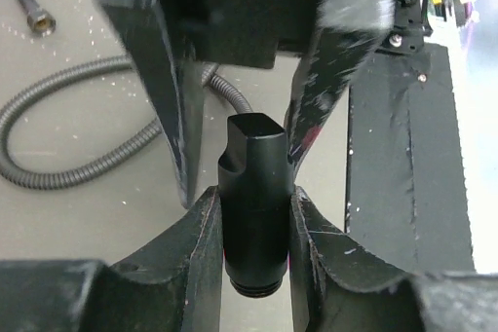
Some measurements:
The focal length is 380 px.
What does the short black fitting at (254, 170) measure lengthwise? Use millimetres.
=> 65
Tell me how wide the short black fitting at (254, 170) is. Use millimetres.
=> 22
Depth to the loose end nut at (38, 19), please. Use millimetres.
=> 370
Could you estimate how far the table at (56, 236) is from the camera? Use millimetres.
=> 304
